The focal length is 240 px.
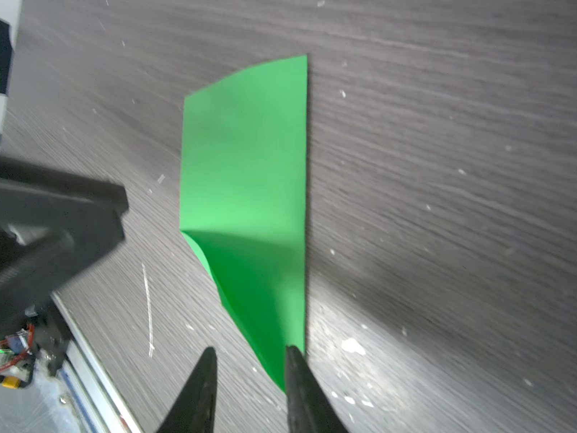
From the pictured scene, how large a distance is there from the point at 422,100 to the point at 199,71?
151 millimetres

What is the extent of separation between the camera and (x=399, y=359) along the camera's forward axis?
13.1cm

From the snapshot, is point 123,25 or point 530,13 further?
point 123,25

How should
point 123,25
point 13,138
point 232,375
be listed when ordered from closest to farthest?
point 232,375 → point 123,25 → point 13,138

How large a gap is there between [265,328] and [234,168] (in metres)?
0.103

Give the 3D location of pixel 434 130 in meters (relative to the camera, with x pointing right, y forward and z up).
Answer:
(0.067, 0.126, 0.038)

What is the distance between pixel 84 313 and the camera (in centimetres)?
24.1

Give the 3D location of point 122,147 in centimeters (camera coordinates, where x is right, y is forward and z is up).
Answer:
(-16.3, 21.5, 6.3)

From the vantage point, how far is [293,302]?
0.493ft

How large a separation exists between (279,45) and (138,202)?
16.7 centimetres

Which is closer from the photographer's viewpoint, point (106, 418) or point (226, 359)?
point (226, 359)

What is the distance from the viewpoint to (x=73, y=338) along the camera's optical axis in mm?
249

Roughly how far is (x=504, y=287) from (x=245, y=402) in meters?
0.158

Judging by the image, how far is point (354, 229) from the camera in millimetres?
139

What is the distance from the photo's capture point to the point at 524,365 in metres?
0.115

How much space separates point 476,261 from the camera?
0.121 meters

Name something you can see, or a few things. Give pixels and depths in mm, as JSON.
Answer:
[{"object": "paper", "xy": [246, 169], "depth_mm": 164}]

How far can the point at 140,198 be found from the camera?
205 millimetres
